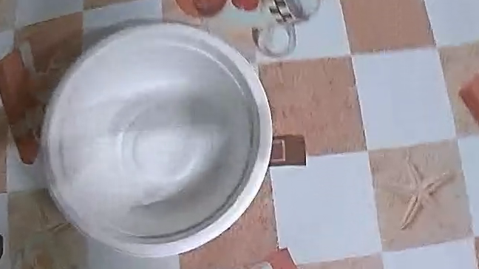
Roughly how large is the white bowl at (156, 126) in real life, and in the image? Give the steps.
True size: about 12.7 cm
Edges: (105, 243), (210, 34)
Size in pixels = sqrt((210 - 105)^2 + (243 - 34)^2) = 234 px
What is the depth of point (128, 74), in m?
0.263
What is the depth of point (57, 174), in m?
0.228
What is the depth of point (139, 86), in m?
0.274
